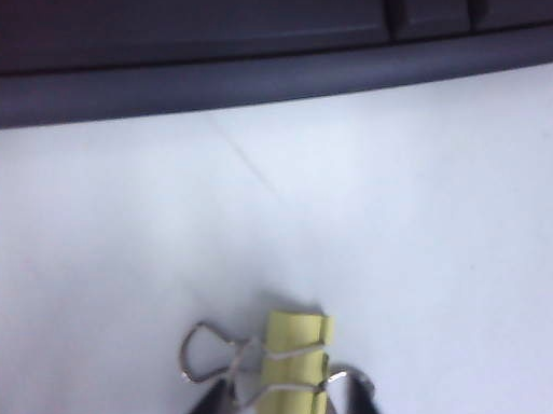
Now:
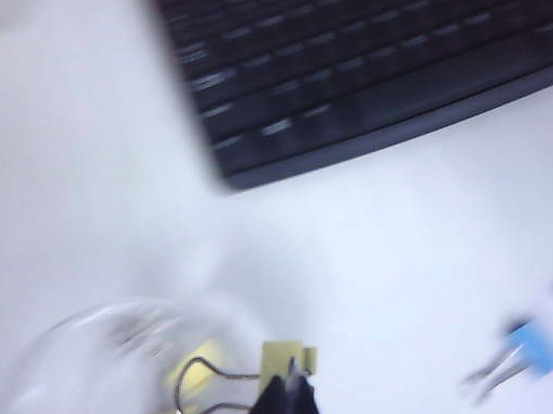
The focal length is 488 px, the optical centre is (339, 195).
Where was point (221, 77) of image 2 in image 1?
out of view
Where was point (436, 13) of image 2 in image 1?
out of view
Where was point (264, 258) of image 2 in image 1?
out of view
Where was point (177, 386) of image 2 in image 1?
out of view
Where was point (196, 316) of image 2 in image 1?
out of view
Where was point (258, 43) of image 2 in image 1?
out of view
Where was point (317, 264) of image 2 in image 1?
out of view
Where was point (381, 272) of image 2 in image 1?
out of view
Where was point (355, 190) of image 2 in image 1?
out of view
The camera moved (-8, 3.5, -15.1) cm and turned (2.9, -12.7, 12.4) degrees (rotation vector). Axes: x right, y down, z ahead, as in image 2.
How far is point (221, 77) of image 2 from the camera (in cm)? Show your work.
Same point in image 1: out of view, so can't triangulate
Depth ≈ 26.1 cm
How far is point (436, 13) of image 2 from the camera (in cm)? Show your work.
Same point in image 1: out of view, so can't triangulate
Depth ≈ 26.8 cm
